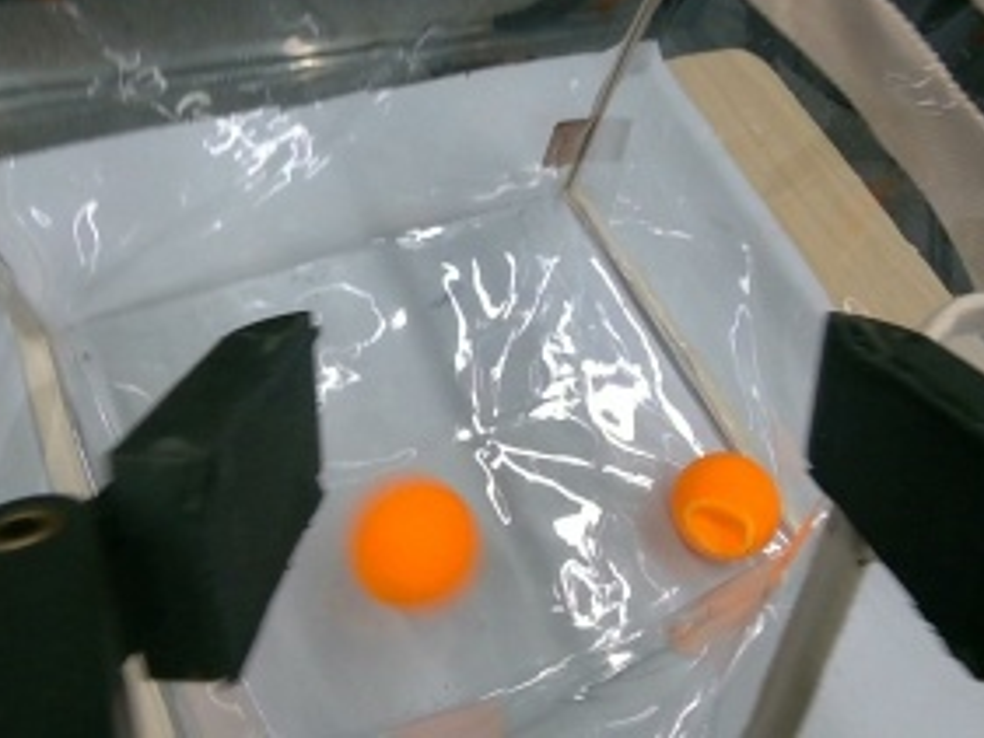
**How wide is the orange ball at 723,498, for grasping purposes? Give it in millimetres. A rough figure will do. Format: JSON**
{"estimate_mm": 37}

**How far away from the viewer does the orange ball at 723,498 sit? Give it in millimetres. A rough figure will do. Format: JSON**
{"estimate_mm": 272}

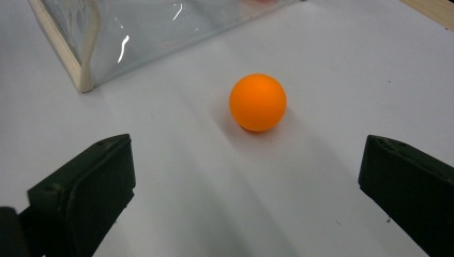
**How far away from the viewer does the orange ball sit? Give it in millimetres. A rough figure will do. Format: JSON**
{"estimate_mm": 146}

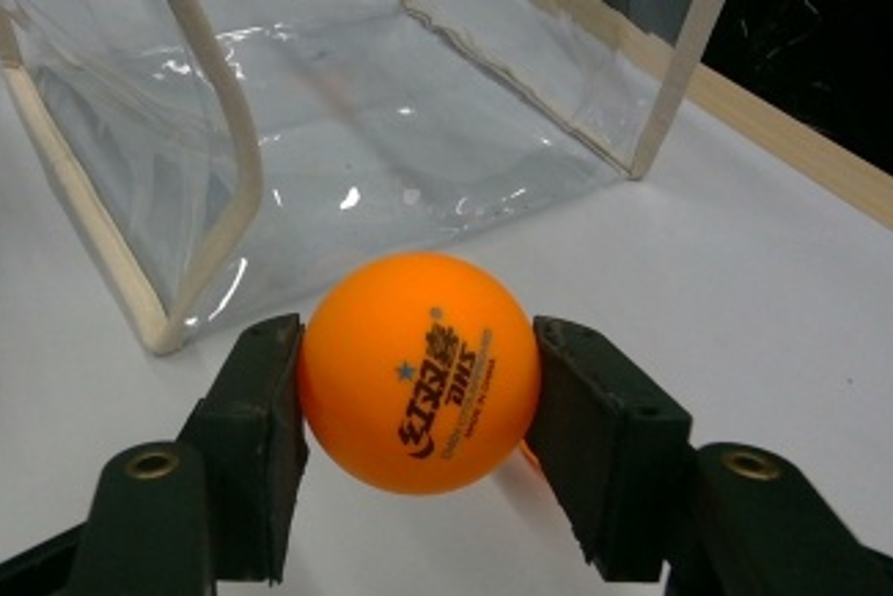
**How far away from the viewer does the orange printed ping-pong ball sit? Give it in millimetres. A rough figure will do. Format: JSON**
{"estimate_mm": 67}

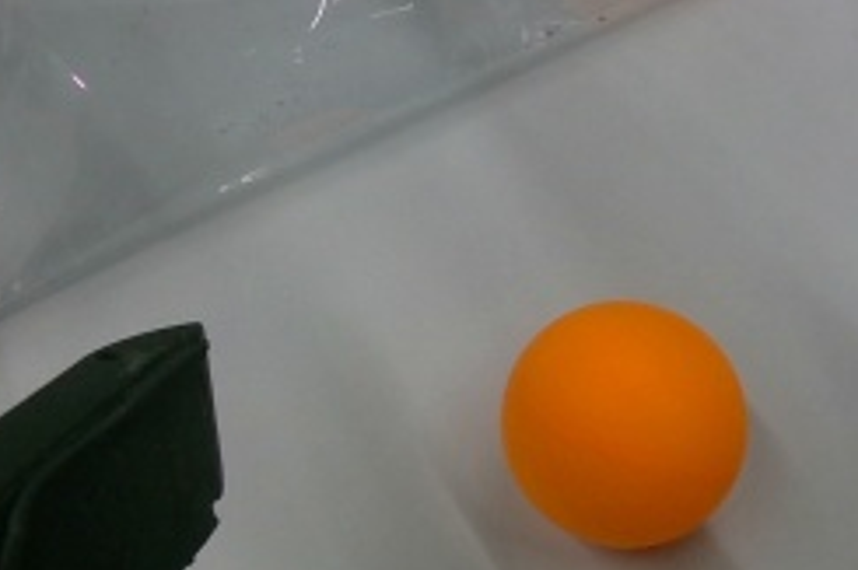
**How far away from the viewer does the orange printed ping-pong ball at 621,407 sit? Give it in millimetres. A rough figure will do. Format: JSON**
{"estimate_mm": 109}

